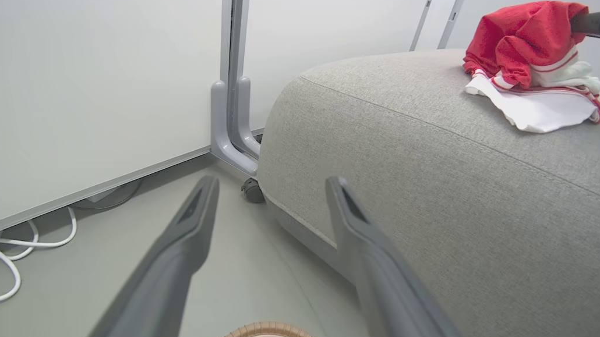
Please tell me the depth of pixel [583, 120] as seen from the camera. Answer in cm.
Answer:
Looks like 30.7 cm.
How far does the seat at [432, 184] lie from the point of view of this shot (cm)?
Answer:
Approximately 31.7 cm.
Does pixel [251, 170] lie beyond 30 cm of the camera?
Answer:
yes
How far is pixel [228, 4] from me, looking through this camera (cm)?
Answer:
That's 56.8 cm.
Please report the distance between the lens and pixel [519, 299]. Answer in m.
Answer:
About 0.287 m.
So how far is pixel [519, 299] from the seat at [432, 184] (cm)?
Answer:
Best guess: 13.7 cm.
